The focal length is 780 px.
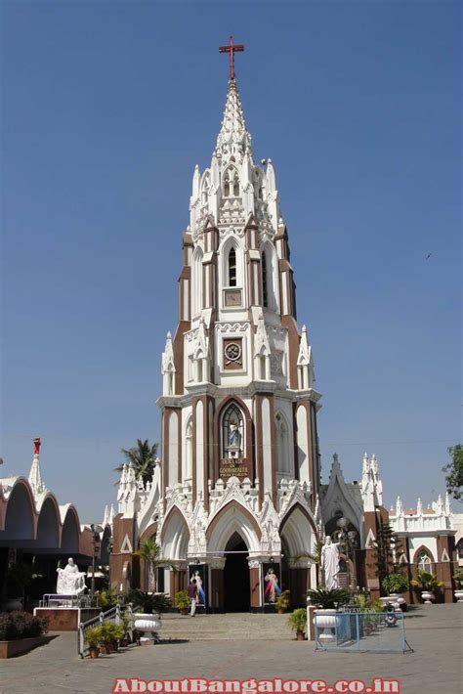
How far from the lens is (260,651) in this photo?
870 inches

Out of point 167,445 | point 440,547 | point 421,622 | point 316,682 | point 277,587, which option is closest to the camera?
point 316,682

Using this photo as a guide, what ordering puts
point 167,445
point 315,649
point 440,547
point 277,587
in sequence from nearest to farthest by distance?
point 315,649 < point 277,587 < point 167,445 < point 440,547

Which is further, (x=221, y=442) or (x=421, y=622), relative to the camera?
(x=221, y=442)

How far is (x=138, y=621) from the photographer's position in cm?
2511

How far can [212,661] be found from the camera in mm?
19594

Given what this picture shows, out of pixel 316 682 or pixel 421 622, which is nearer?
pixel 316 682

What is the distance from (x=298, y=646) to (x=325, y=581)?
14.8 feet

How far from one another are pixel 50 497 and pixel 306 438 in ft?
51.2

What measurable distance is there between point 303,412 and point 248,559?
9.33m

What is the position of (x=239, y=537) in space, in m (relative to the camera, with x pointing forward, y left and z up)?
(41.88, -0.44, -10.14)

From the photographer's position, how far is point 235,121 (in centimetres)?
5228

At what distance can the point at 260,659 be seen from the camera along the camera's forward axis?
1970 cm

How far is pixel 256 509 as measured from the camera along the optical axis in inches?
1582

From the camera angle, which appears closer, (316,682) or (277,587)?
(316,682)

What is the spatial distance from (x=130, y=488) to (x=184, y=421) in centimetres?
510

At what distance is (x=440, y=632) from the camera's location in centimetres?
2575

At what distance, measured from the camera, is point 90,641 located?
21.2m

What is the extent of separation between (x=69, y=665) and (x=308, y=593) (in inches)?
352

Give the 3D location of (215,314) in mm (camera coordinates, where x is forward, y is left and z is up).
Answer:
(45812, 941, 1912)

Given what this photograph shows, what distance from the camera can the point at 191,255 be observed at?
4859cm

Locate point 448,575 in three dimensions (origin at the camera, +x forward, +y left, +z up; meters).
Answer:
(52.28, -14.49, -15.20)

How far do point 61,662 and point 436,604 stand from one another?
32265 mm
